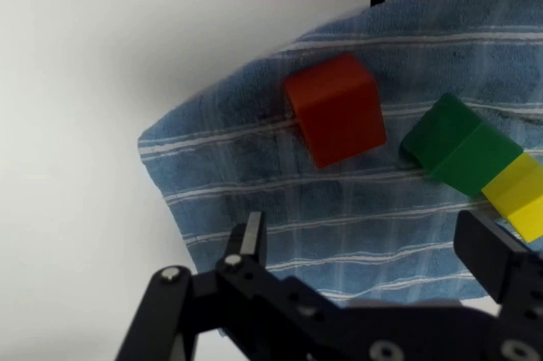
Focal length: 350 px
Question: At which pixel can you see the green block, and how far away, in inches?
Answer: (x=463, y=143), 9 in

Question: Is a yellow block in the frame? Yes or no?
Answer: Yes.

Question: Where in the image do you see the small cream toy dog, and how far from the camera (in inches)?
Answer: I don't see a small cream toy dog.

